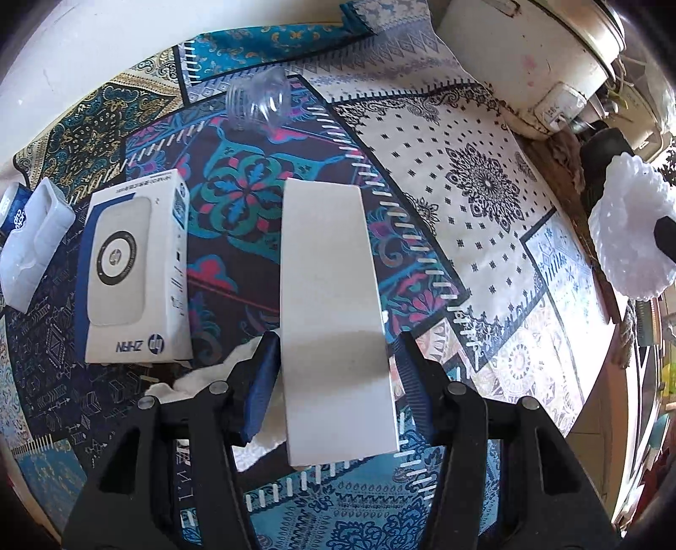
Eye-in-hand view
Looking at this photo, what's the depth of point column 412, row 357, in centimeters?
approximately 9.5 centimeters

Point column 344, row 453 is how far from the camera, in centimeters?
approximately 9.3 centimeters

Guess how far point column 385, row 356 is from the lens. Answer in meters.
approximately 0.115 meters

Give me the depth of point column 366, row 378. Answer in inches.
approximately 4.3 inches

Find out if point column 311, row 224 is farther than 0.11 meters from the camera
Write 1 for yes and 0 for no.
1

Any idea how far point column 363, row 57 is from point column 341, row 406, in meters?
approximately 0.360 meters

